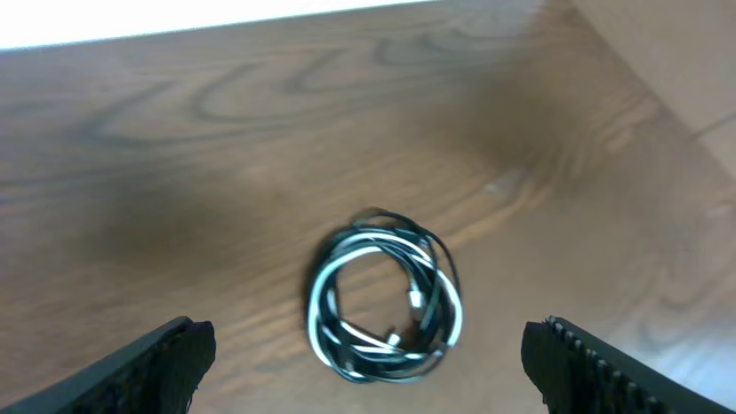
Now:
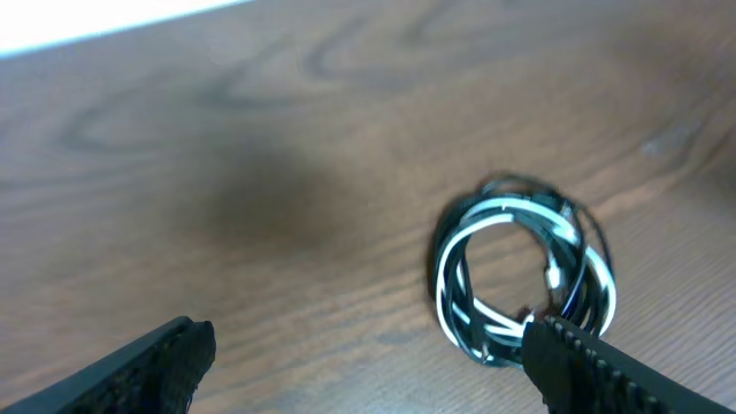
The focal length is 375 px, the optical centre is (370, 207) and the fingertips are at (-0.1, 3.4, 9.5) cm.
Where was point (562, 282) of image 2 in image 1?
[422, 303]
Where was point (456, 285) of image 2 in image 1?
[328, 312]
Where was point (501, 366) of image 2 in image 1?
[370, 382]
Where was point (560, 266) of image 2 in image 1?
[420, 289]
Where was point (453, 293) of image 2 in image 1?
[326, 319]
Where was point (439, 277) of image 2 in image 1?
[314, 305]
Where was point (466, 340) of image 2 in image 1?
[336, 362]
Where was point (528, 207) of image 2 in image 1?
[393, 239]
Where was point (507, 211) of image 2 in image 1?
[376, 241]
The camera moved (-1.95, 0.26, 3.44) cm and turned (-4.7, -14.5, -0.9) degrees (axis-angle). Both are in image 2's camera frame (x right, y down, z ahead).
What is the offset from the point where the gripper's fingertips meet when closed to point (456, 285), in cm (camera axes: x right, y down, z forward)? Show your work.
In image 1: (328, 312)
Lens distortion: small
With the camera's turn undone = (328, 312) rotated by (4.7, 14.5, 0.9) degrees = (422, 280)
Shift in x = 422 - 456 = -34 px
Pixels from centre = 422 - 370 = 52 px
Depth = (focal length × move right - pixels from centre × move ahead) / shift = (375 × (-1.95) - 52 × 3.44) / (-34) = (-731.25 - 178.88) / (-34) = -910.13 / (-34) = 26.8 cm
Right of the camera = (x - centre x) × depth / focal length = (456 - 370) × 26.8 / 375 = 6.1 cm
Down from the camera = (y - centre y) × depth / focal length = (285 - 207) × 26.8 / 375 = 5.6 cm
Offset = (right, down, depth) - fingertips = (6.1, 5.6, 26.8) - (-0.1, 3.4, 9.5) = (6.2, 2.2, 17.3) cm
Would closing now pinch that exact spot? no
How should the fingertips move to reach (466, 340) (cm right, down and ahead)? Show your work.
In image 1: (336, 362)
Lens distortion: small
With the camera's turn undone = (336, 362) rotated by (4.7, 14.5, 0.9) degrees = (429, 328)
Shift in x = 429 - 466 = -37 px
Pixels from centre = 429 - 370 = 59 px
Depth = (focal length × move right - pixels from centre × move ahead) / shift = (375 × (-1.95) - 59 × 3.44) / (-37) = (-731.25 - 202.96) / (-37) = -934.21 / (-37) = 25.2 cm
Right of the camera = (x - centre x) × depth / focal length = (466 - 370) × 25.2 / 375 = 6.5 cm
Down from the camera = (y - centre y) × depth / focal length = (340 - 207) × 25.2 / 375 = 8.9 cm
Offset = (right, down, depth) - fingertips = (6.5, 8.9, 25.2) - (-0.1, 3.4, 9.5) = (6.6, 5.5, 15.7) cm
Would closing now pinch that exact spot? no
